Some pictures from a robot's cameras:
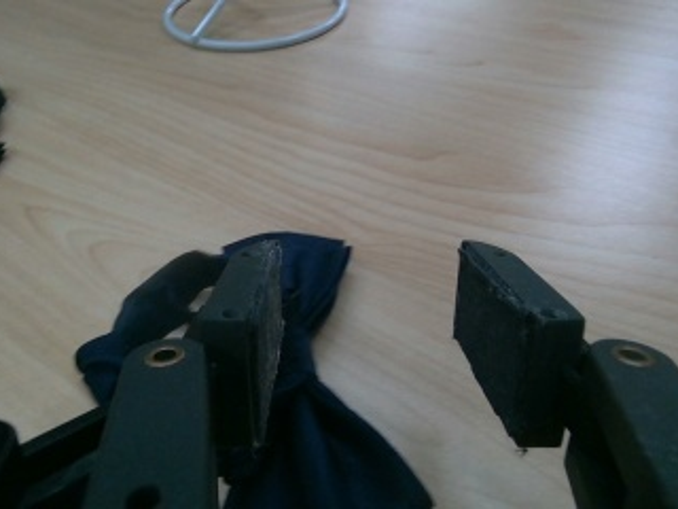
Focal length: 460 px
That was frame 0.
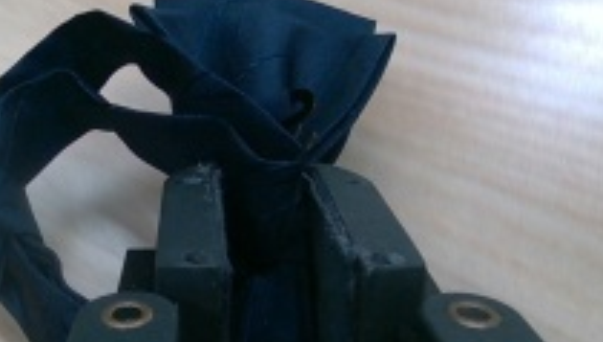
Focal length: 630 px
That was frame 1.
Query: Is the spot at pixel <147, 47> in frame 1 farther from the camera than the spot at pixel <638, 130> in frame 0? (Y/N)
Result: N
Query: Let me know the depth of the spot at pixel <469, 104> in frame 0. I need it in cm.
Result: Roughly 25.2 cm
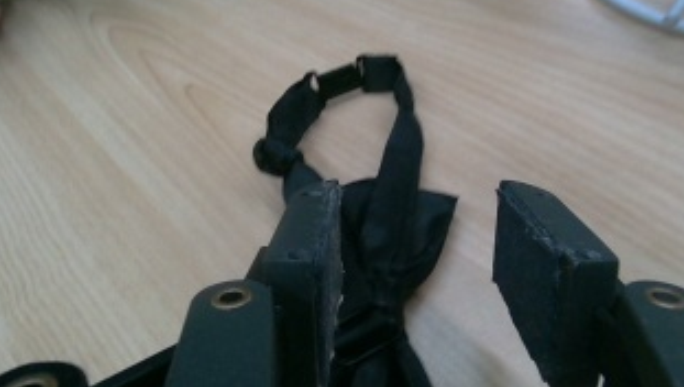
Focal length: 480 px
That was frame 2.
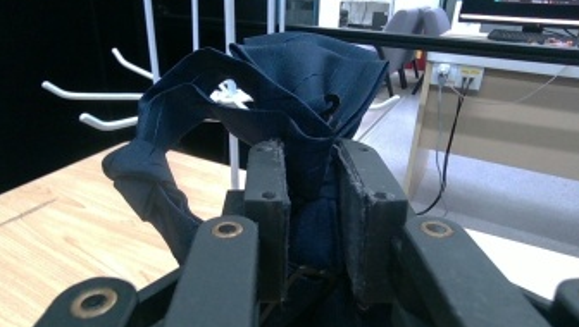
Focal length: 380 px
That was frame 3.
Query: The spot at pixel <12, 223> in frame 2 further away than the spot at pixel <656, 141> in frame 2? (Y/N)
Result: Y
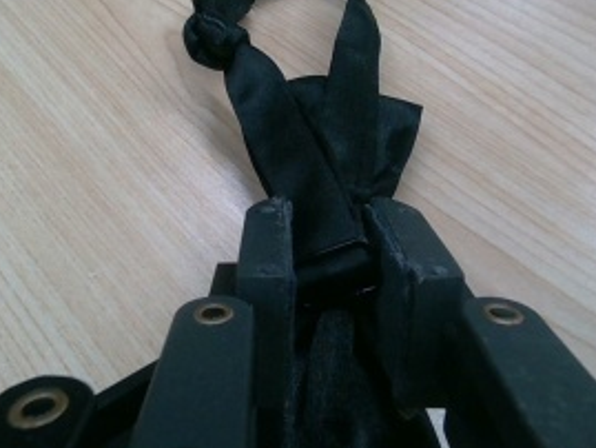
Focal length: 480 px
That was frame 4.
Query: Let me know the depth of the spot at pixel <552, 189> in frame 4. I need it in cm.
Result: Roughly 12.6 cm
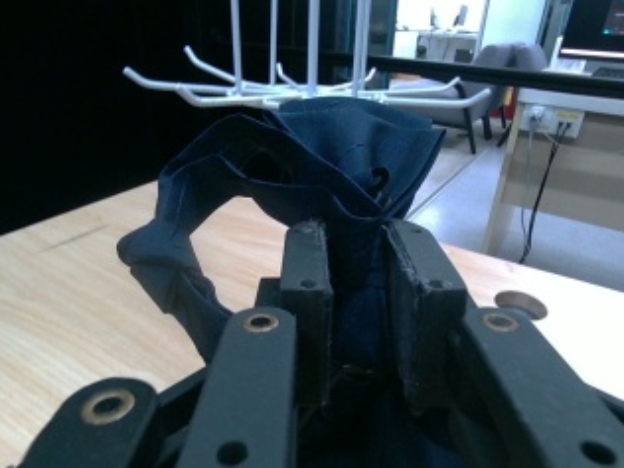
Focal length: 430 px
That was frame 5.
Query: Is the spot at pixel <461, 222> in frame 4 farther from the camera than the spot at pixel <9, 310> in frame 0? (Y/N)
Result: N
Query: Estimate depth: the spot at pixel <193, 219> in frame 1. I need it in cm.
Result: Roughly 8.6 cm
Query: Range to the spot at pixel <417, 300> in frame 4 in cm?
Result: Roughly 7.6 cm
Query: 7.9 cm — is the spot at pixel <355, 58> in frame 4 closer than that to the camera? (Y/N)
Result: N
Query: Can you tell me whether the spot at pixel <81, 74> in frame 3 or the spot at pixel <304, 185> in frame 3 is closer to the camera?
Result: The spot at pixel <304, 185> in frame 3
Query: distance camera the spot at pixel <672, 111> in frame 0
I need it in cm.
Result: Roughly 24.3 cm
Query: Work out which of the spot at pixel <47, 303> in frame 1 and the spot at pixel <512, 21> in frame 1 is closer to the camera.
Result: The spot at pixel <47, 303> in frame 1
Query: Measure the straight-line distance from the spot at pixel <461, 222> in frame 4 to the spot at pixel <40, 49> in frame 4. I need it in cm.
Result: Roughly 13.8 cm
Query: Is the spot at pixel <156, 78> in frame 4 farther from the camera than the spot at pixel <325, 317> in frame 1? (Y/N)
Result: Y
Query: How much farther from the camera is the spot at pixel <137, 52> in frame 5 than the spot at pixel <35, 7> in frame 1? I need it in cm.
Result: 113.8 cm
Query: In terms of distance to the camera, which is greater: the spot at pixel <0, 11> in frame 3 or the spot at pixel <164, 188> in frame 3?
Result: The spot at pixel <0, 11> in frame 3
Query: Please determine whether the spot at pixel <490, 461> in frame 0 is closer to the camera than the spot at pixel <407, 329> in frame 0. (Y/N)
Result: Y
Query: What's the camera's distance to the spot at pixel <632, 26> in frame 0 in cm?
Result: Roughly 30.8 cm
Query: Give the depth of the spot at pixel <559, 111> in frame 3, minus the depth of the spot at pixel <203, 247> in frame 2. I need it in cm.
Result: 107.8 cm
